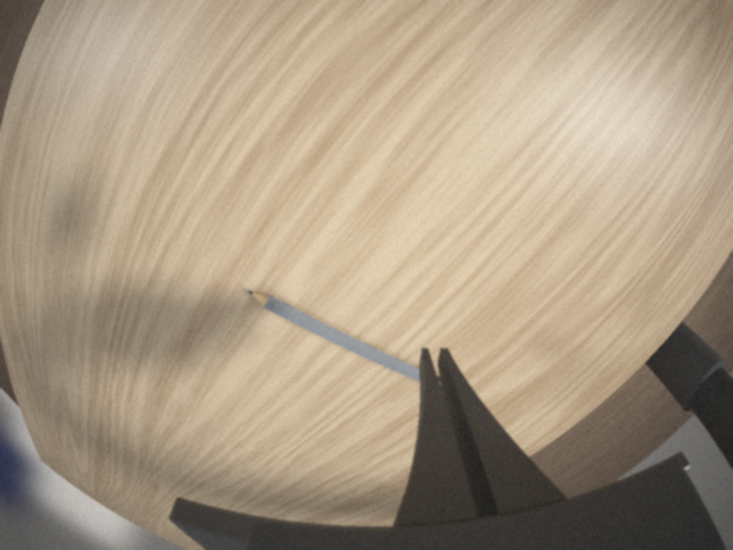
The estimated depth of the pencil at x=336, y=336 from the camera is 0.18 metres.
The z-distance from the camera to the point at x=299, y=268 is 0.17 metres.
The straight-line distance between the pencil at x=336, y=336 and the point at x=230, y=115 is 0.13 metres.
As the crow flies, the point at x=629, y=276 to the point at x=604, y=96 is 0.13 metres.
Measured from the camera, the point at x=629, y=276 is 0.18 metres away.
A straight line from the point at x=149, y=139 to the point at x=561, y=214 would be 0.24 metres long.
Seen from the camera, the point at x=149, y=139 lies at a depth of 0.14 metres.
